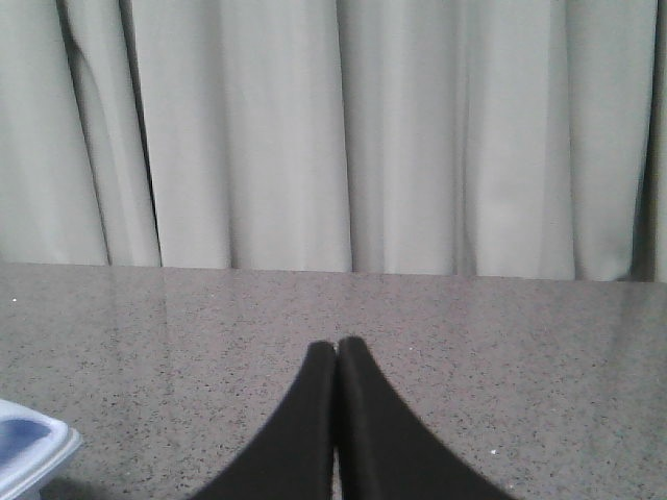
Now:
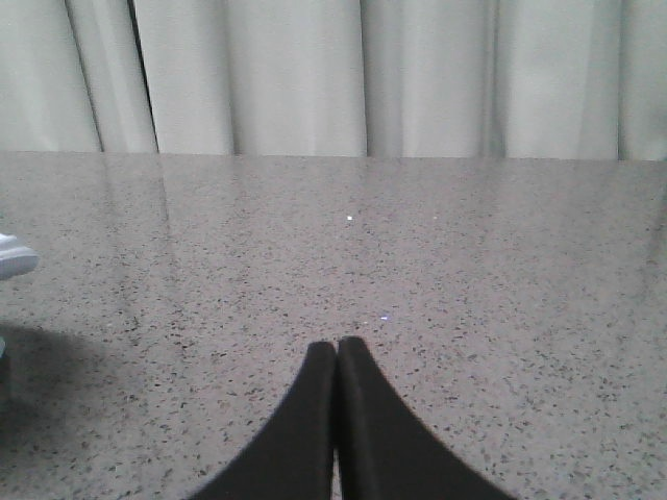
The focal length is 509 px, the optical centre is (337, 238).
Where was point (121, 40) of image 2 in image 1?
[134, 170]
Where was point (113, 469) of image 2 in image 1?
out of view
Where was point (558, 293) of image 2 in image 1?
[513, 438]
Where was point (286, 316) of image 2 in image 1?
hidden
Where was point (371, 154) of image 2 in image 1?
[356, 270]
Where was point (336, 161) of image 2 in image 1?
[324, 278]
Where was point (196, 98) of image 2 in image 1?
[199, 220]
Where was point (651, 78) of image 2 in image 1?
[600, 211]
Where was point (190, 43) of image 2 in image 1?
[196, 174]
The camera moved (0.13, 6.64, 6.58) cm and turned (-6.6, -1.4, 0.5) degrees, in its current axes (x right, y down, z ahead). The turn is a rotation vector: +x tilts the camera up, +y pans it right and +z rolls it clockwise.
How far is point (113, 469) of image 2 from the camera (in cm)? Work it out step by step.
Match in image 1: out of view, so can't triangulate
Estimated depth ≈ 19.9 cm
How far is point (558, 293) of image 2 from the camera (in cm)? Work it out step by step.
Match in image 1: (513, 438)
Lens distortion: small
With the camera's turn undone = (513, 438) rotated by (6.6, 1.4, -0.5) degrees = (522, 373)
Parallax in y = 373 - 293 = 80 px
Pixels from centre = 373 - 238 = 135 px
Depth = (focal length · move down - pixels from centre · move ahead) / parallax = (509 · 6.64 - 135 · 6.58) / 80 = (3379.76 - 888.3) / 80 = 2491.46 / 80 = 31.1 cm
